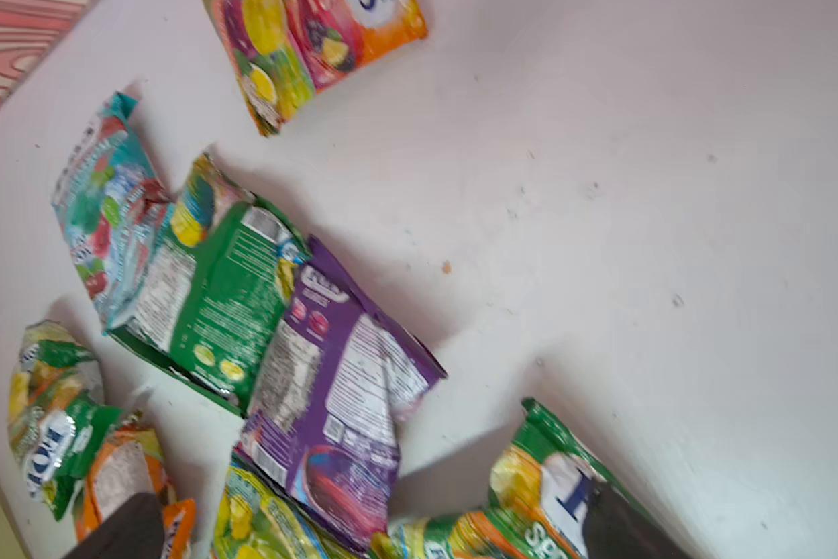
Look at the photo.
If this photo were printed mirror-reversed across a two-page spread, which page would the green packet seen at <228, 256> be on, right or left?
Options: right | left
right
Where, right or left, would the green packet seen at <228, 256> be in a top-bottom flipped copy of the picture?
Options: left | right
left
